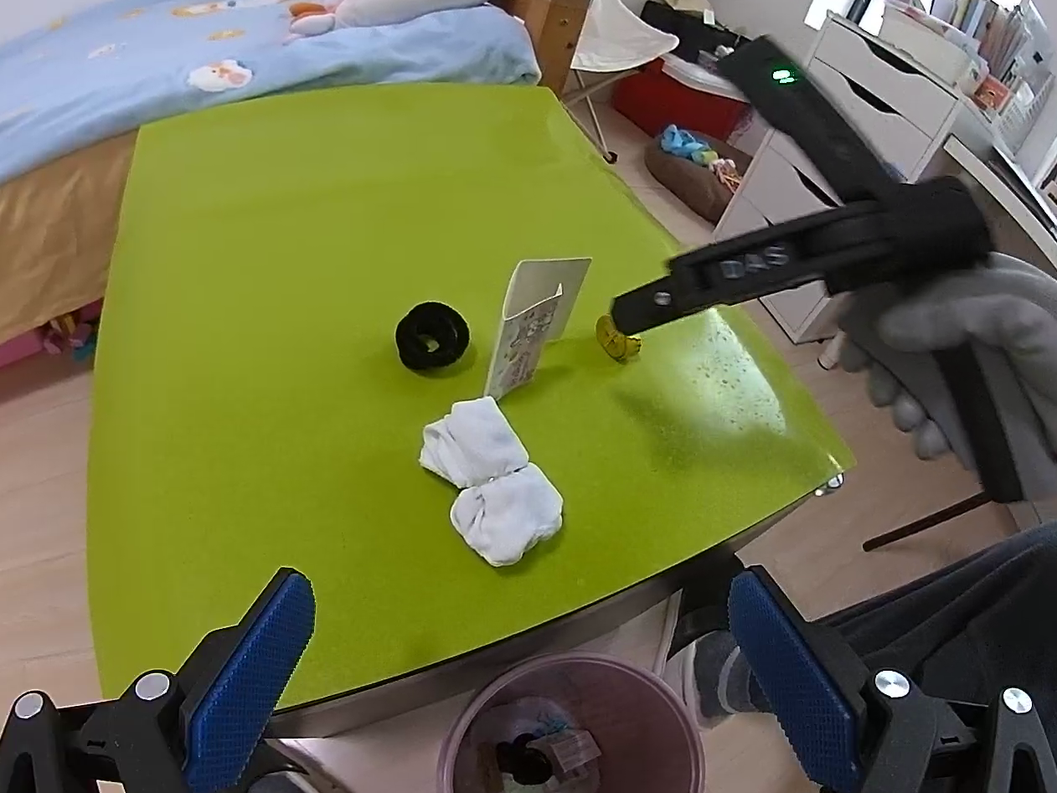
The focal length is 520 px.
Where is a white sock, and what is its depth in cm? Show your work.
Location: (513, 512)
Endpoints: (467, 542), (549, 482)
Apparent size = sqrt((549 - 467)^2 + (542 - 482)^2) = 102 px
Real size: about 4.2 cm
Distance = focal length * real size / apparent size = 520 * 4.2 / 102 = 21.4 cm
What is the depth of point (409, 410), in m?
0.255
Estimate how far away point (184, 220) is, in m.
0.303
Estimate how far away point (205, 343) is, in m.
0.250
